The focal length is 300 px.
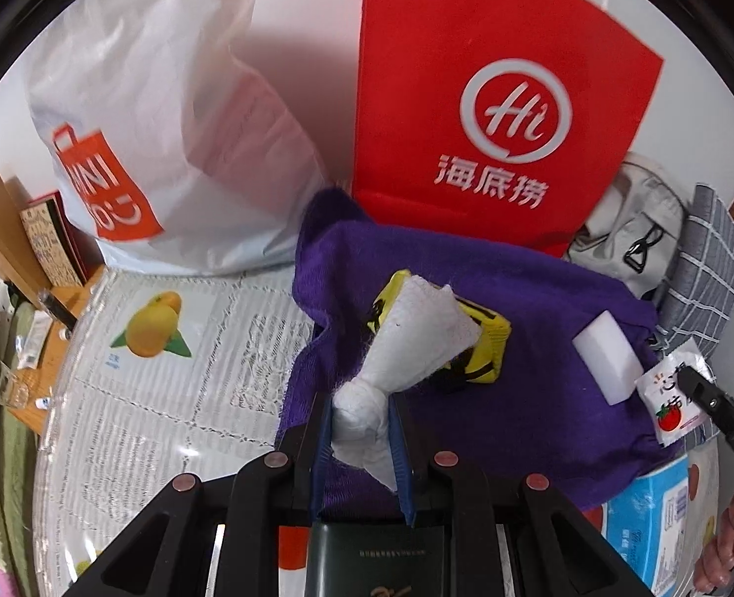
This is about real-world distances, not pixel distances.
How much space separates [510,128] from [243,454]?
295mm

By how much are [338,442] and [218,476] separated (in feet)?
0.39

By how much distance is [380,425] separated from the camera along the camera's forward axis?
0.11 metres

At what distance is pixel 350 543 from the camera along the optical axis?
0.336 feet

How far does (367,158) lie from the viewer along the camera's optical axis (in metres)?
0.23

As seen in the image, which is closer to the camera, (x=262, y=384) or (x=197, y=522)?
(x=197, y=522)

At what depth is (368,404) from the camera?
109 mm

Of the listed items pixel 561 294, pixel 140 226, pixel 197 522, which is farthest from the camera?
pixel 561 294

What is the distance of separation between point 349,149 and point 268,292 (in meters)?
0.15

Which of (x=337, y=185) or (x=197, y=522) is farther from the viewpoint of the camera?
(x=337, y=185)

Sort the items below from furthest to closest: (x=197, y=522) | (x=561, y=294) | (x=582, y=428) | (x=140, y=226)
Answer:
(x=561, y=294), (x=582, y=428), (x=140, y=226), (x=197, y=522)

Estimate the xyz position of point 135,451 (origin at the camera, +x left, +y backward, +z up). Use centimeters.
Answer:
(17.5, -15.6, -11.1)

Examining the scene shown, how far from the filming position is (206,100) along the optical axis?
11.3 centimetres

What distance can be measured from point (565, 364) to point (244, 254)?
29.4 centimetres

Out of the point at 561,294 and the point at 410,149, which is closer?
the point at 410,149

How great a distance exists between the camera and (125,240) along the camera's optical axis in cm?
16.8

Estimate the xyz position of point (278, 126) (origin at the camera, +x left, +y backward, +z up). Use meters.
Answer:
(0.059, -0.178, 0.119)

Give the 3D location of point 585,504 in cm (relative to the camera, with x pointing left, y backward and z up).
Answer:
(-15.8, -13.4, -13.9)

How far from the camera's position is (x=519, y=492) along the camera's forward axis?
0.192 feet

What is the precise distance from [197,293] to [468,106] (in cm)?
26.1

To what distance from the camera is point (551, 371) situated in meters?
0.23

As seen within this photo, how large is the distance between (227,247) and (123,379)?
0.471ft

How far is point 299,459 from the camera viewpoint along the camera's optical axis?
71mm
